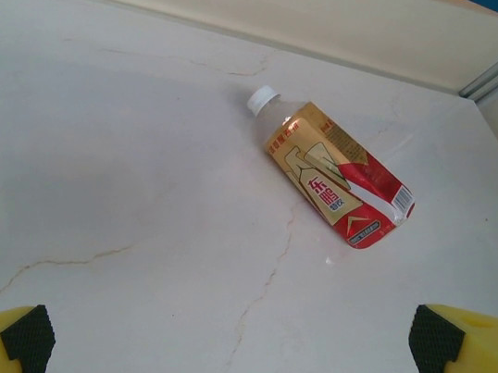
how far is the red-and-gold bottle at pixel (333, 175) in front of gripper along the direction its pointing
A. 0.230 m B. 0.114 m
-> A
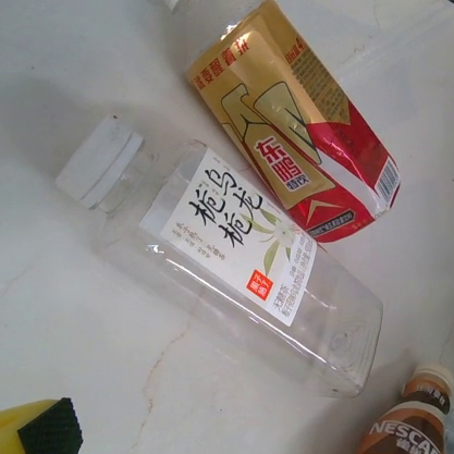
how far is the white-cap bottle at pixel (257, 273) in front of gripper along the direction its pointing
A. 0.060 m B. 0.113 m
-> B
